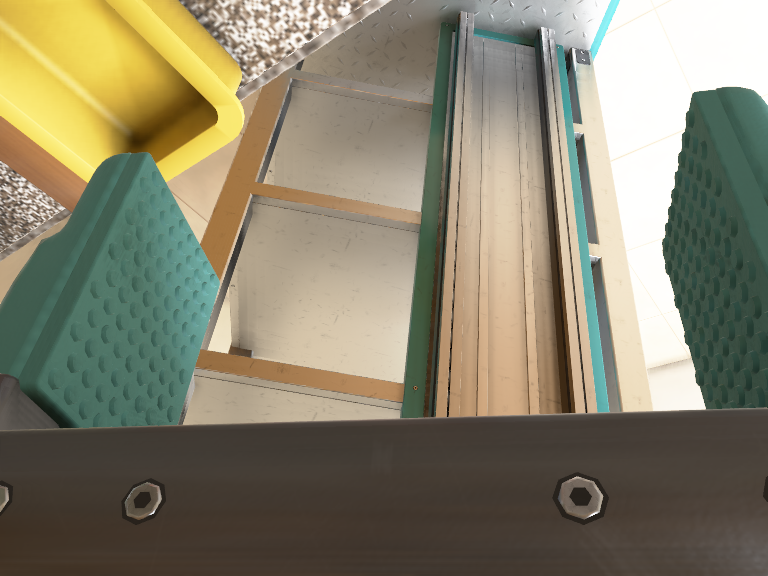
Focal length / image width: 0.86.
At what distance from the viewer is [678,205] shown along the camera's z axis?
0.117m

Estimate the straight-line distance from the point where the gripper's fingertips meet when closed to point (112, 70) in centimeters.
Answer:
32.3

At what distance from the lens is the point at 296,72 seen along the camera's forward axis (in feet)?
3.327

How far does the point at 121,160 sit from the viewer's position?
0.123 meters

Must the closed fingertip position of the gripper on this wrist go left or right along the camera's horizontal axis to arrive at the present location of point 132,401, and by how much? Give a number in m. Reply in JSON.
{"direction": "left", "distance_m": 0.049}

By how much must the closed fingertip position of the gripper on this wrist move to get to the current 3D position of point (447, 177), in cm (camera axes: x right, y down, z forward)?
(7.7, -12.8, 74.3)

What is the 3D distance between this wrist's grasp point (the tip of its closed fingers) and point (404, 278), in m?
0.799

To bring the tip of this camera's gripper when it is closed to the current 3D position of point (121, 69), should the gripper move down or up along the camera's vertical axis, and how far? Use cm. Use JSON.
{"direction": "up", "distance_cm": 11.0}

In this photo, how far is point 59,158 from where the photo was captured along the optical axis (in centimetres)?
38.7

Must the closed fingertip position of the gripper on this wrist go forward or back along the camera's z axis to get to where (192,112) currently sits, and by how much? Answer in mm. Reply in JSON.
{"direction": "forward", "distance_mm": 266}

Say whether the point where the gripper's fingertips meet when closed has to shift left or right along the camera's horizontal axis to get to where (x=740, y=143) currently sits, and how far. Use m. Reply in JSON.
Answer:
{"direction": "right", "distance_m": 0.046}

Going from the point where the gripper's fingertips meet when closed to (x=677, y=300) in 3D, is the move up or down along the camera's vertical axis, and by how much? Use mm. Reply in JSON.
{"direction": "down", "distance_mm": 19}

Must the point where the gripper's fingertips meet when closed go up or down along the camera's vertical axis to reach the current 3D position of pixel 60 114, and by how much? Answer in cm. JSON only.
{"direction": "up", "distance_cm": 8.3}

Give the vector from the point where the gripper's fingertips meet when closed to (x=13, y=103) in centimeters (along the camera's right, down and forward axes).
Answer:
(-20.7, -8.3, 23.1)

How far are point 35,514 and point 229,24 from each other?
13.30 inches

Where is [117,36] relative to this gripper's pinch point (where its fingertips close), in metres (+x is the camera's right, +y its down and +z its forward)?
(-0.154, -0.123, 0.239)

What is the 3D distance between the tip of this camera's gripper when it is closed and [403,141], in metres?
0.966

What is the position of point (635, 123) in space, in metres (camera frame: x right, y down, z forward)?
(0.548, -0.359, 1.454)

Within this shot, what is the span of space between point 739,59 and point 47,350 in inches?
59.31

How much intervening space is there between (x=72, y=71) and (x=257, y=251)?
0.534 metres
